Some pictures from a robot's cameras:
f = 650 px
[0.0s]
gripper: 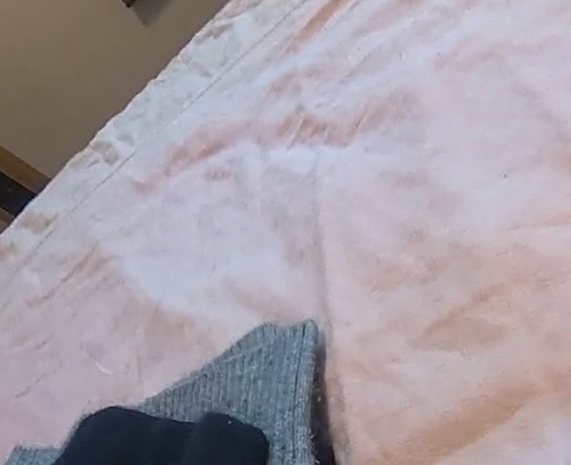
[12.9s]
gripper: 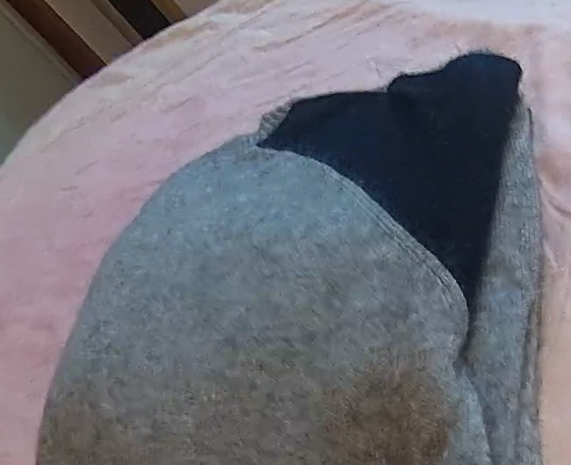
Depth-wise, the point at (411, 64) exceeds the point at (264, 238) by 132 millimeters.
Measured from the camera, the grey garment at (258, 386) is 195 millimeters away.
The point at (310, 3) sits 543 millimeters from the camera.
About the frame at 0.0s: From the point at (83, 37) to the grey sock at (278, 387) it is 1284 millimeters.
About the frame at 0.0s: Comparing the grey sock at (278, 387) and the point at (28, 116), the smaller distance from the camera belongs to the grey sock at (278, 387).
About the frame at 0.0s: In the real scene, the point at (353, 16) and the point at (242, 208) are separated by 135 millimeters, point to point.
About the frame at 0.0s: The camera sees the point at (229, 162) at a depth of 374 millimeters.
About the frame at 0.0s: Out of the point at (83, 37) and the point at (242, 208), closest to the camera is the point at (242, 208).
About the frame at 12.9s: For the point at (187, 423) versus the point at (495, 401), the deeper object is the point at (187, 423).
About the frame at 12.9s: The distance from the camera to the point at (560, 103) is 260 millimeters.
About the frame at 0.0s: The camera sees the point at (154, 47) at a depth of 1354 millimeters.
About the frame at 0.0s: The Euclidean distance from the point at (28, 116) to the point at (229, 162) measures 1188 millimeters.
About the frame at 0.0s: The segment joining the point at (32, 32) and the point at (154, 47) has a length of 266 millimeters.
